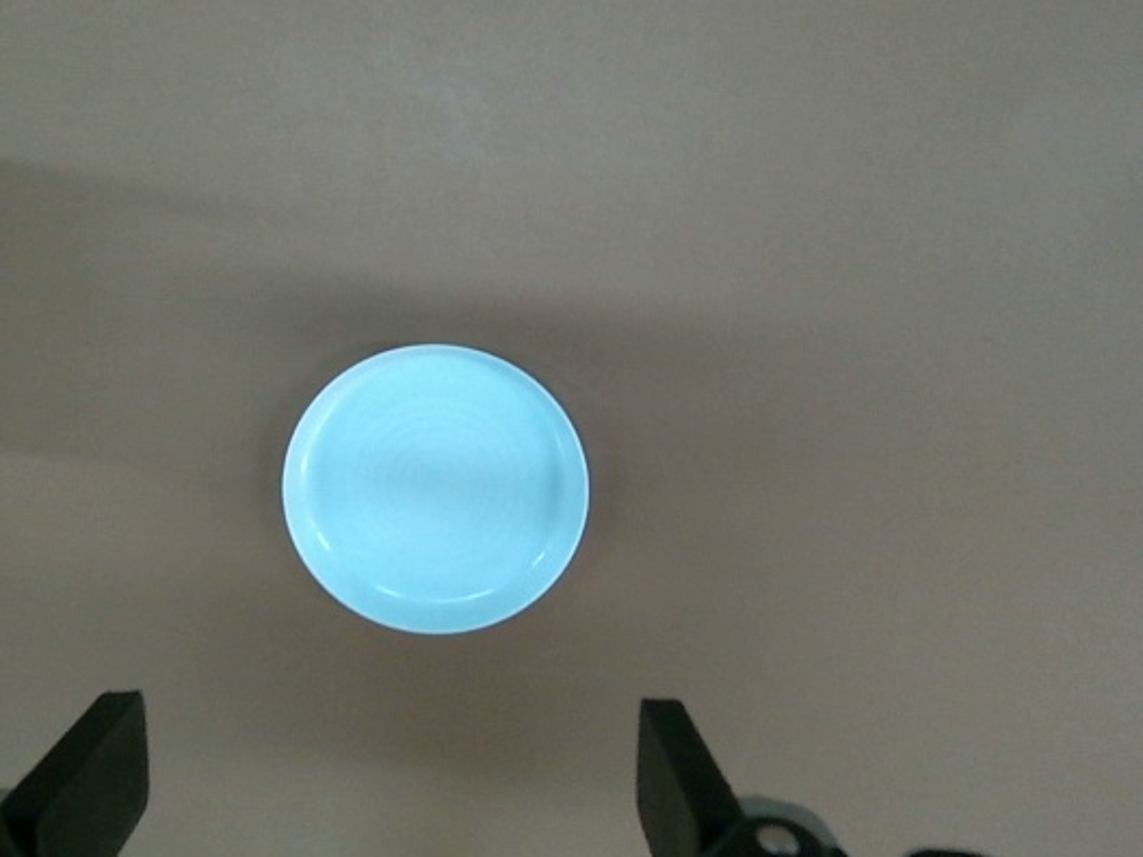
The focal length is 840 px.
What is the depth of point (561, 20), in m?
0.458
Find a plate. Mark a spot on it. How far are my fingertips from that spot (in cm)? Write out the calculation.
Where the fingertips would meet: at (400, 719), depth ≈ 16.4 cm
Plate: at (434, 475), depth ≈ 51.3 cm
Forward = object depth − fingertip depth = 51.3 − 16.4 = 34.9 cm
Right of the fingertips ≈ -0.2 cm
Down from the fingertips ≈ -2.3 cm
Straight-line distance = √(forward² + right² + down²) = √(34.9² + (-0.2)² + (-2.3)²) = 35.0 cm
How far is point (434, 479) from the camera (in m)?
0.513
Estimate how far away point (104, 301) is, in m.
0.502
